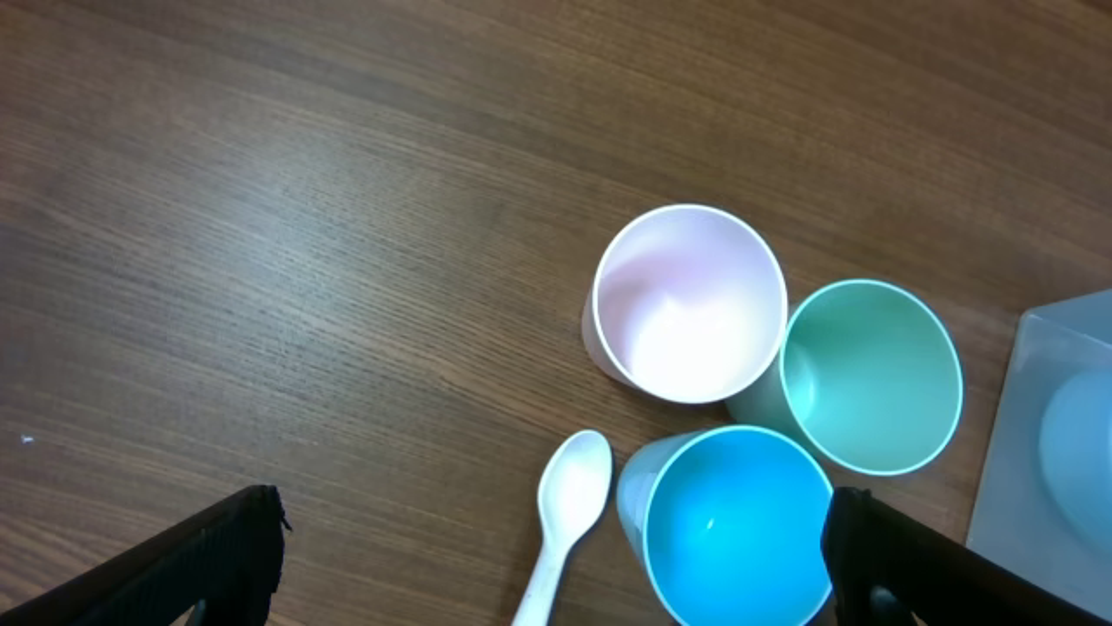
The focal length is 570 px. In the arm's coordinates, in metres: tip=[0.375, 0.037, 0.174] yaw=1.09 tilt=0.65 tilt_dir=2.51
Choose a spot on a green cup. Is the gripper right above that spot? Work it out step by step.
Green cup: at (855, 392)
Going straight down, the gripper lands at: (510, 450)
Offset right in the picture ≈ 0.162 m
Offset up in the picture ≈ 0.031 m
Picture right, in the arm's axes = (cos(yaw), sin(yaw)) = (cos(1.09), sin(1.09)) = (0.462, 0.887)
Picture up, in the arm's axes = (-sin(yaw), cos(yaw)) = (-0.887, 0.462)
Move = offset right × picture right + offset up × picture up = 0.162 × (0.462, 0.887) + 0.031 × (-0.887, 0.462) = (0.047, 0.158) m
Goal = tip + move = (0.375, 0.037) + (0.047, 0.158) = (0.422, 0.195) m
Length of the move = √(0.047² + 0.158²) = 0.165 m
Lined up (within 0.02 m)? 0.165 ≥ 0.02, so no
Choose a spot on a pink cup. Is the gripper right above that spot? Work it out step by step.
Pink cup: at (685, 312)
Going straight down, the gripper lands at: (510, 450)
Offset right in the picture ≈ 0.087 m
Offset up in the picture ≈ 0.070 m
Picture right, in the arm's axes = (cos(yaw), sin(yaw)) = (cos(1.09), sin(1.09)) = (0.462, 0.887)
Picture up, in the arm's axes = (-sin(yaw), cos(yaw)) = (-0.887, 0.462)
Move = offset right × picture right + offset up × picture up = 0.087 × (0.462, 0.887) + 0.070 × (-0.887, 0.462) = (-0.022, 0.110) m
Goal = tip + move = (0.375, 0.037) + (-0.022, 0.110) = (0.353, 0.147) m
Length of the move = √((-0.022)² + 0.110²) = 0.112 m
Lined up (within 0.02 m)? 0.112 ≥ 0.02, so no
